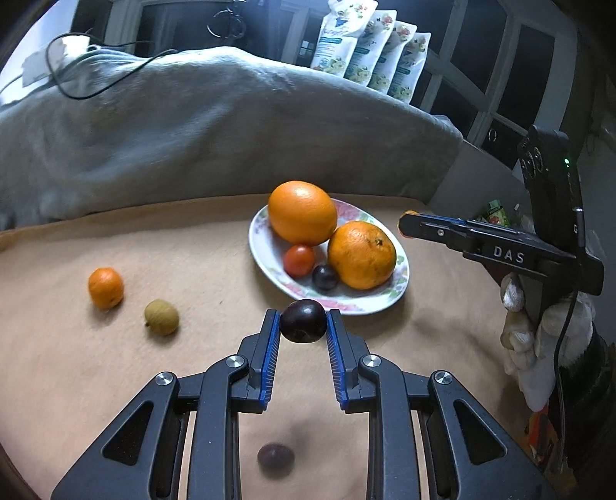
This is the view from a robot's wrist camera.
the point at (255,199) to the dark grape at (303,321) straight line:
21 cm
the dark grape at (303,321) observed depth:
11 cm
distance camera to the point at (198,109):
19 cm
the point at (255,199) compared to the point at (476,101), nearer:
the point at (255,199)
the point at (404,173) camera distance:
38 cm
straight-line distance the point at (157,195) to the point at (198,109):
11 cm
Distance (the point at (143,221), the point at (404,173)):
41 cm
